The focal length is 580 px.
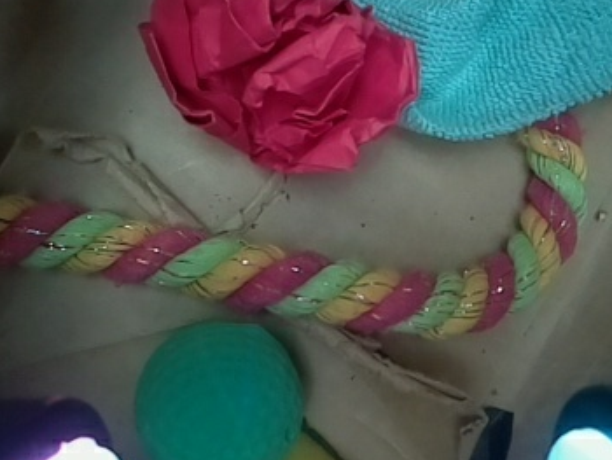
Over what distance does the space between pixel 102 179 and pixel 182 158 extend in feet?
0.078

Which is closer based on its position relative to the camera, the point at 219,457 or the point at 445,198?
the point at 219,457

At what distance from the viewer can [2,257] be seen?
0.146 metres

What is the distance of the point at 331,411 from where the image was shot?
0.560 ft

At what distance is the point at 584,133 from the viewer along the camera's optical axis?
191 mm

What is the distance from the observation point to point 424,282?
159mm

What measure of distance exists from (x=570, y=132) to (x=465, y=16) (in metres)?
0.053

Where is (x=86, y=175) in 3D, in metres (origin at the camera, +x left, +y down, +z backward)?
(0.062, -0.015, -0.162)

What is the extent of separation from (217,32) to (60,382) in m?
0.109

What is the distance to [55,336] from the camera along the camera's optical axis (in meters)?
0.165

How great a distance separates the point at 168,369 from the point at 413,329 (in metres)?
0.067

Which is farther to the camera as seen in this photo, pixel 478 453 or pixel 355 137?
pixel 478 453

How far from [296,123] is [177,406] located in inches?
2.98

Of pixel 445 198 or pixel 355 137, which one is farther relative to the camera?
pixel 445 198

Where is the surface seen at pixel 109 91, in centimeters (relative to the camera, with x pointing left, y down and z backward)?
(5.7, -4.0, -16.8)

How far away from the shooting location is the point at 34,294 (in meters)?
0.164

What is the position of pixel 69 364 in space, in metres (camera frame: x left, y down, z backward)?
(0.069, 0.039, -0.166)

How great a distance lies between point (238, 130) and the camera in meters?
0.146

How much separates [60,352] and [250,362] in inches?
2.36

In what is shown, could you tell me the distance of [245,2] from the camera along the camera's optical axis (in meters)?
0.126

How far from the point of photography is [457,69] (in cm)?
16.2
